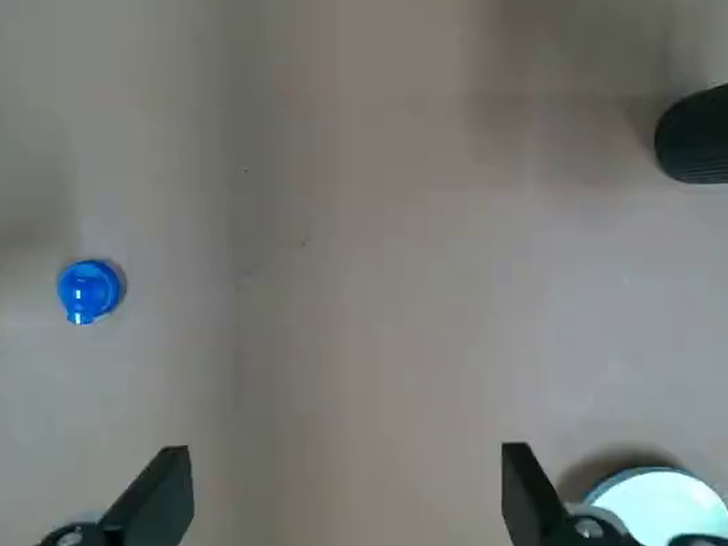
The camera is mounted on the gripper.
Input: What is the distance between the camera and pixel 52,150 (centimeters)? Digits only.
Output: 58.0
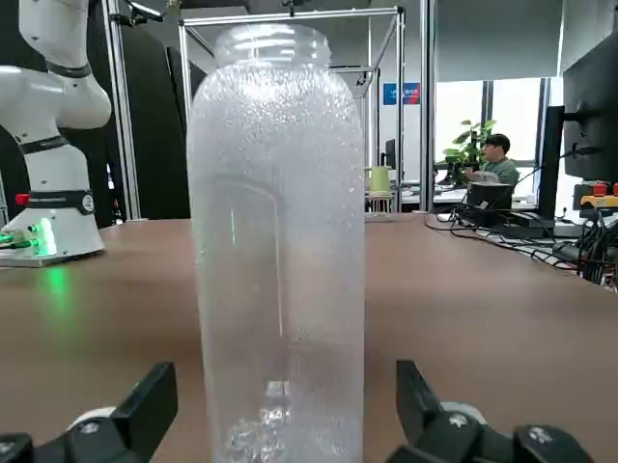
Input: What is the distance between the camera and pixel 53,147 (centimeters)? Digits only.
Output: 76.0
